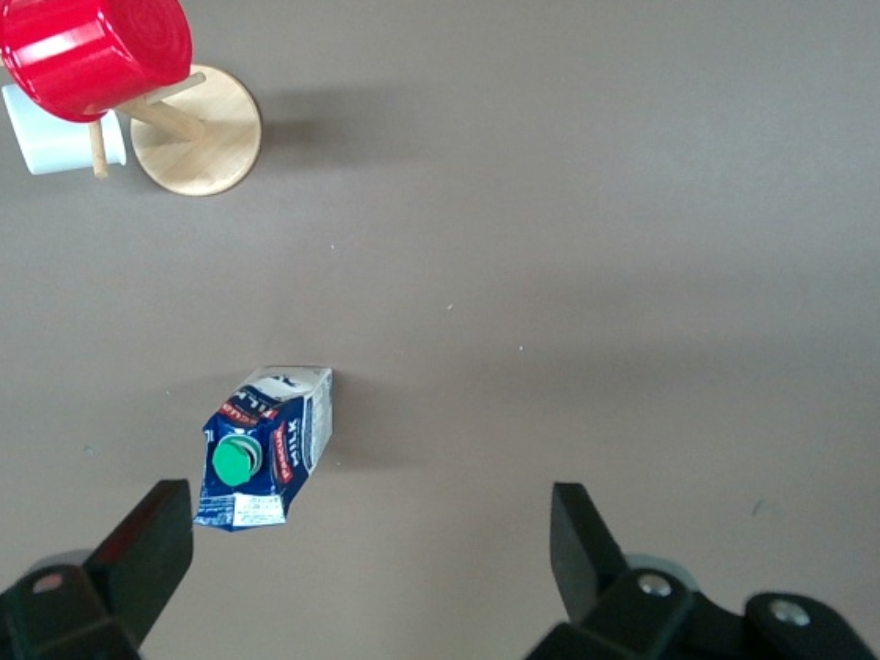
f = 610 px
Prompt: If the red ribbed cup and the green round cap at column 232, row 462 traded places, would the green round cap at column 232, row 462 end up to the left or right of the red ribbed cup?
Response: left

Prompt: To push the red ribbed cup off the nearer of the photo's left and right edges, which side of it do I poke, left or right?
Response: right

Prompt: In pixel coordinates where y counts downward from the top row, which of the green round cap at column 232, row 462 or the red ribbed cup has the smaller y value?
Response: the red ribbed cup

